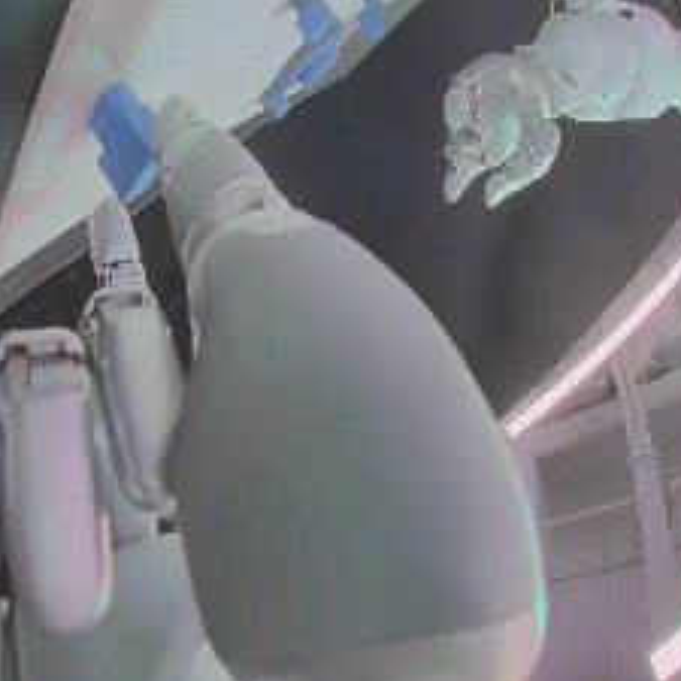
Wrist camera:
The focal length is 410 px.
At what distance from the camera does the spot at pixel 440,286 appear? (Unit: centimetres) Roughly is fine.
Looks like 115 cm.
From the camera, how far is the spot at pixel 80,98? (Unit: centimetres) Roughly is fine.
Estimated at 8 cm.
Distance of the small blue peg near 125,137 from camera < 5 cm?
No
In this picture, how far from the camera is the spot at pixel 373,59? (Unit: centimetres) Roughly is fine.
82 cm.
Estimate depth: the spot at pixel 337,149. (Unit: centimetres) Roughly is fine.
Approximately 95 cm.
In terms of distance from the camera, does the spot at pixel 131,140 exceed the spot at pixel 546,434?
No
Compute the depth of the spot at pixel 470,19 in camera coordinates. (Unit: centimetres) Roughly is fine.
It's about 73 cm away.
